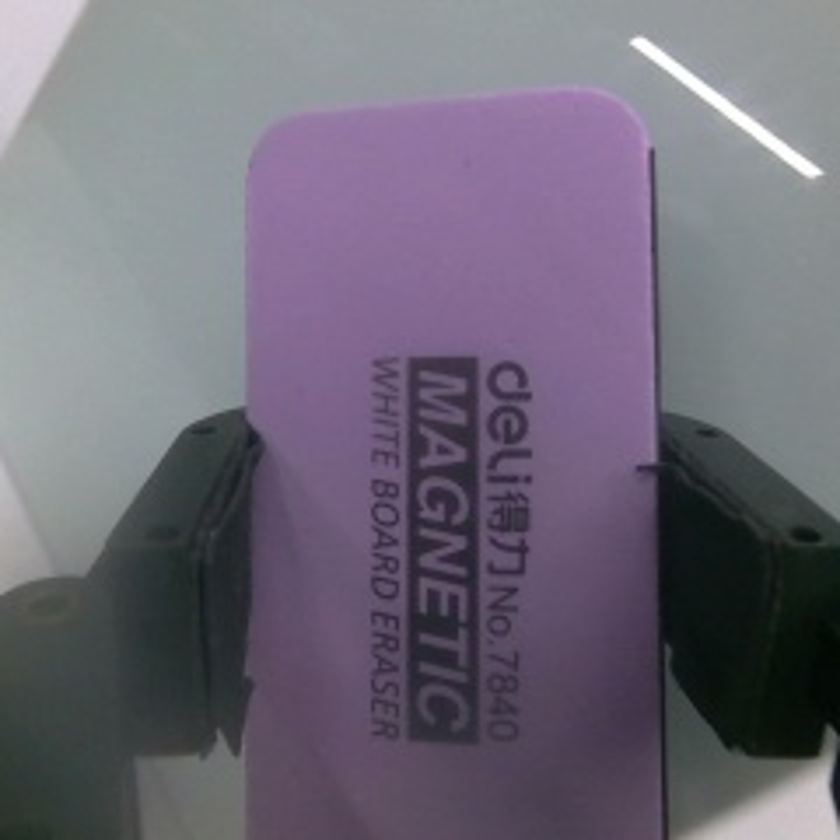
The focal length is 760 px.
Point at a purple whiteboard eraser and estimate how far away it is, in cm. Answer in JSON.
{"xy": [456, 638], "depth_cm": 7.8}
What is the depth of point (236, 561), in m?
0.08
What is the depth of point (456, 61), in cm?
13.1
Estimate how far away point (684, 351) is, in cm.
11.3
